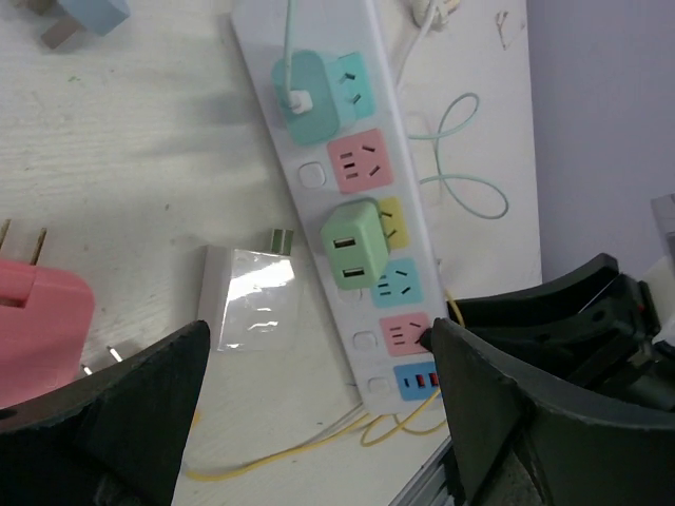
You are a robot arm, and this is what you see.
Would nudging the camera leftward bring the white plug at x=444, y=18 closer to the middle of the view? Return JSON.
Answer: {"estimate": "no"}
Scanning the photo from top to bottom, do you reach the power strip before the white plug? Return JSON.
Answer: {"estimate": "no"}
If rows were numbered upward starting from the bottom edge, which of the power strip or the white plug would be in a lower-numbered row? Return JSON.
Answer: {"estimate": "the power strip"}
Relative to the white plug, is the camera's pointing error a leftward one? Return JSON.
Answer: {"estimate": "yes"}
